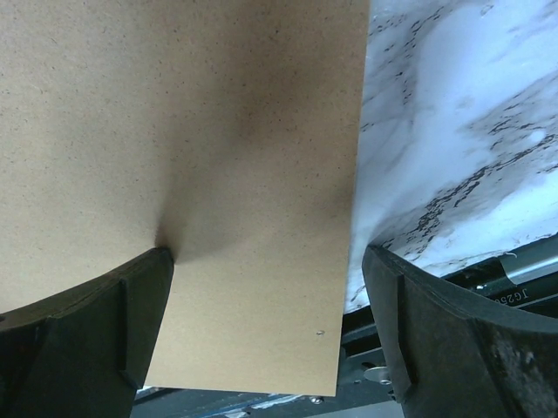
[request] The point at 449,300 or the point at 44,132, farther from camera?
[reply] the point at 44,132
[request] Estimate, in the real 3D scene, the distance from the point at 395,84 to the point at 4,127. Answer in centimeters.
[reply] about 12.1 cm
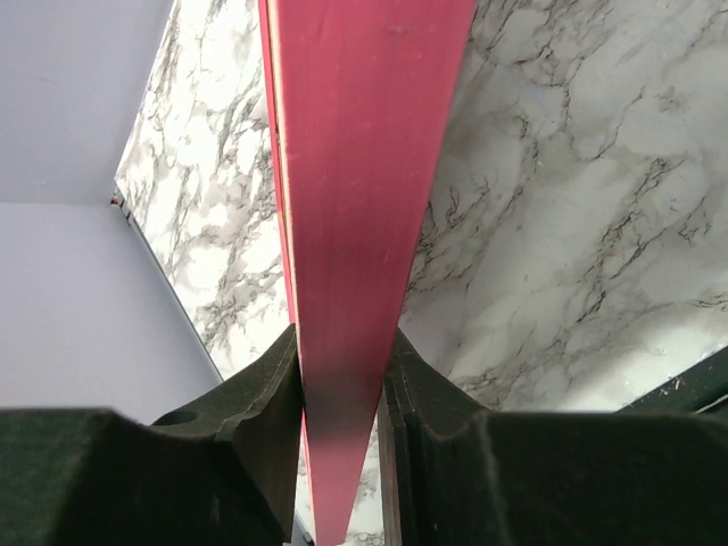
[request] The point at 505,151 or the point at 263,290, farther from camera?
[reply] the point at 263,290
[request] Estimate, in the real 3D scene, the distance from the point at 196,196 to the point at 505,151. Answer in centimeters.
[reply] about 43.7 cm
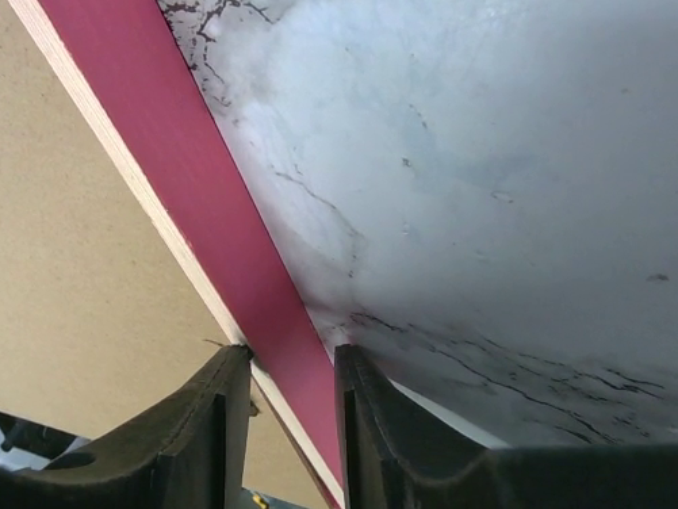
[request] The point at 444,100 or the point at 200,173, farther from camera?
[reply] the point at 200,173
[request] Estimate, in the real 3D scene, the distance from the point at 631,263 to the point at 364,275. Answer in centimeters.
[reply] about 5.7 cm
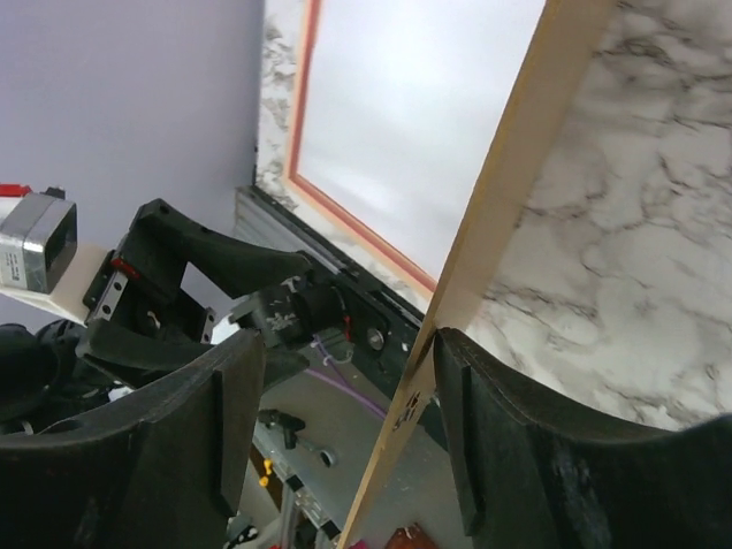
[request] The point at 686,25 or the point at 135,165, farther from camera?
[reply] the point at 135,165
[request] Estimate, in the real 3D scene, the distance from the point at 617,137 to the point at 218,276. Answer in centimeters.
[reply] about 31.9 cm
